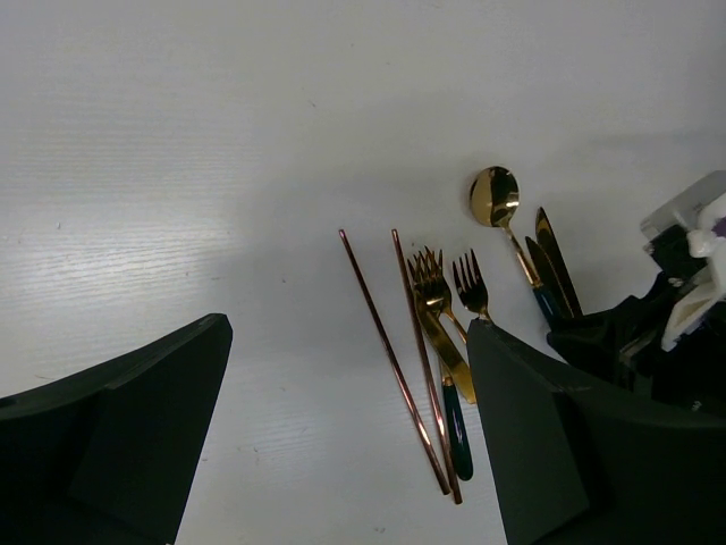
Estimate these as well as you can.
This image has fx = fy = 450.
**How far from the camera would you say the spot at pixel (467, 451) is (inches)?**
Approximately 14.1 inches.

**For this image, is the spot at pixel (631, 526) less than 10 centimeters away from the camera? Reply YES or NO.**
YES.

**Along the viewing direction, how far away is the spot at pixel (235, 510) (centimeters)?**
Approximately 32.1 centimeters.

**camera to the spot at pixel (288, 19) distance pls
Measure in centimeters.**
Approximately 30.4 centimeters.

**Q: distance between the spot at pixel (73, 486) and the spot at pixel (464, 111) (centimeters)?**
Approximately 33.6 centimeters.

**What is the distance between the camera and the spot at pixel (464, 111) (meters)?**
Approximately 0.340 meters.

